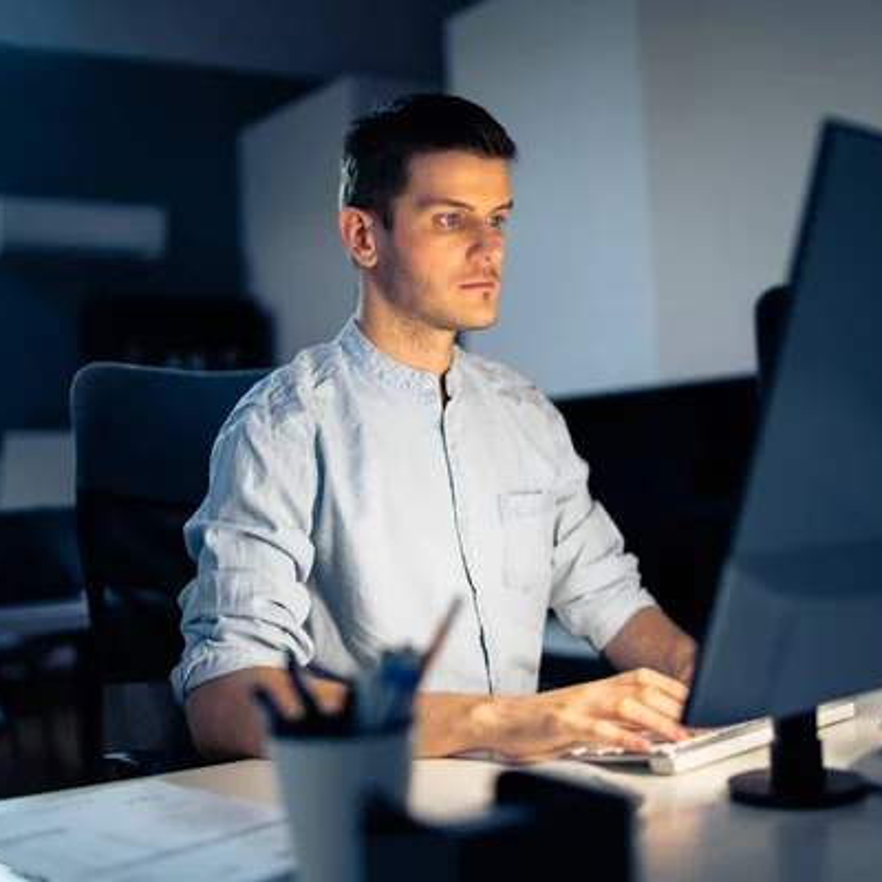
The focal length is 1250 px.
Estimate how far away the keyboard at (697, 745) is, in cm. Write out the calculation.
Opposite edges: (563, 758), (855, 704)
True span ≈ 24.5 cm
Span in the image = √((855 - 563)² + (758 - 704)²) = 297 px
Distance = focal length · true span / span in the image = 1250 · 24.5 / 297 = 103.1 cm
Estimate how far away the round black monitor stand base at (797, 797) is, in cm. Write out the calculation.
Opposite edges: (728, 789), (867, 789)
True span ≈ 9.9 cm
Span in the image = 867 - 728 = 139 px
Distance = focal length · true span / span in the image = 1250 · 9.9 / 139 = 89.0 cm
